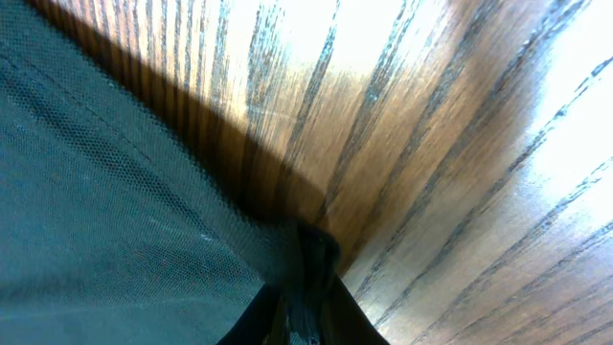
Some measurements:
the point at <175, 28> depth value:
6 centimeters.
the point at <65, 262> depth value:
14 centimeters.
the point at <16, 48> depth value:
8 centimeters.
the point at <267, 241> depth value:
8 centimeters.
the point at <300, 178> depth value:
7 centimeters.
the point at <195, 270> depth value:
10 centimeters.
